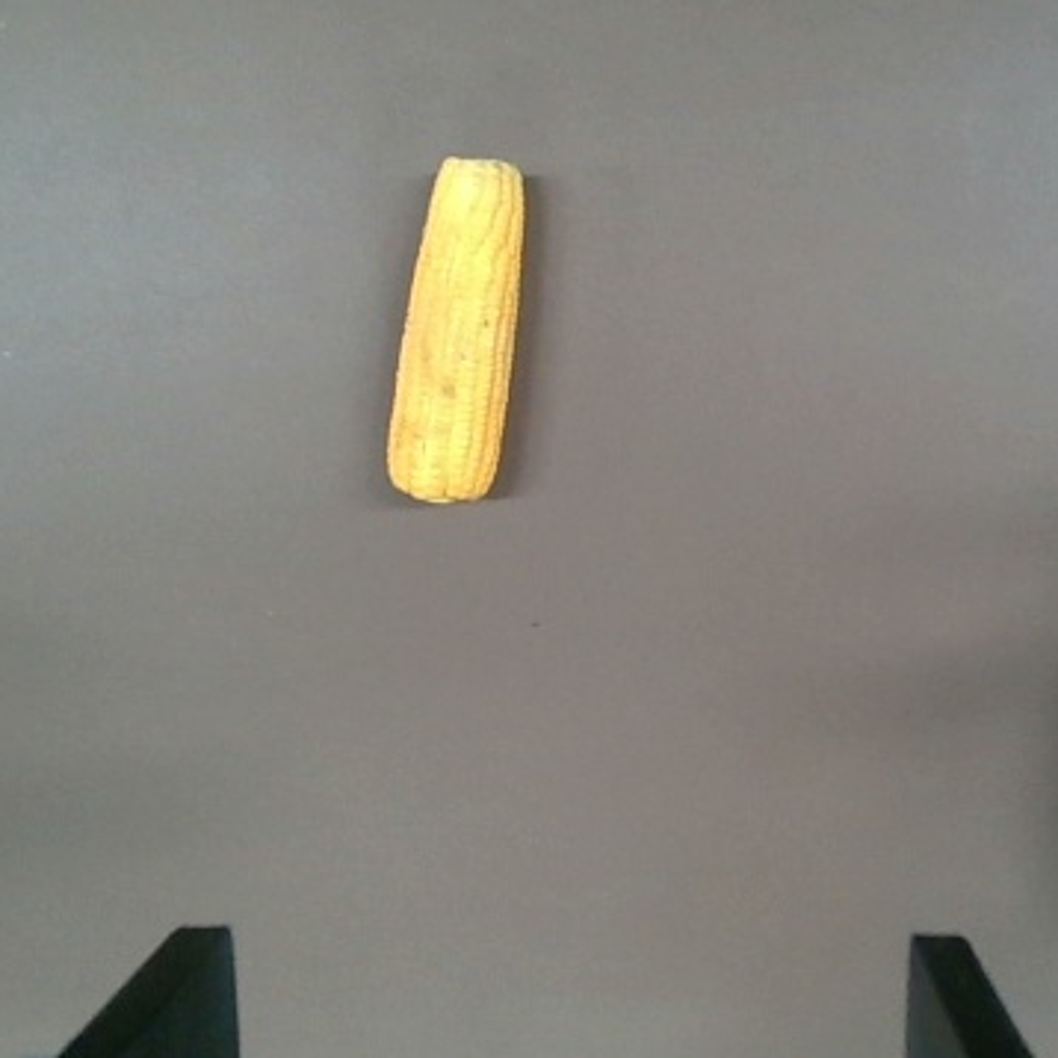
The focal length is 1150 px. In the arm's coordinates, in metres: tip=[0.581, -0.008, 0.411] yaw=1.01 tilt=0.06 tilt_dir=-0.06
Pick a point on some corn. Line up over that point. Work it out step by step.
Corn: at (462, 302)
Where the gripper would land: (605, 529)
Error right in the image ≈ -0.060 m
Error up in the image ≈ 0.110 m
Image right, in the arm's axes = (cos(yaw), sin(yaw)) = (cos(1.01), sin(1.01)) = (0.532, 0.847)
Image up, in the arm's axes = (-sin(yaw), cos(yaw)) = (-0.847, 0.532)
Move = error right · image right + error up · image up = -0.060 · (0.532, 0.847) + 0.110 · (-0.847, 0.532) = (-0.125, 0.008) m
Goal = tip + move = (0.581, -0.008) + (-0.125, 0.008) = (0.456, 0.000) m
Length of the move = √((-0.125)² + 0.008²) = 0.125 m
Lined up before moving (within 0.02 m)? 0.125 ≥ 0.02, so no
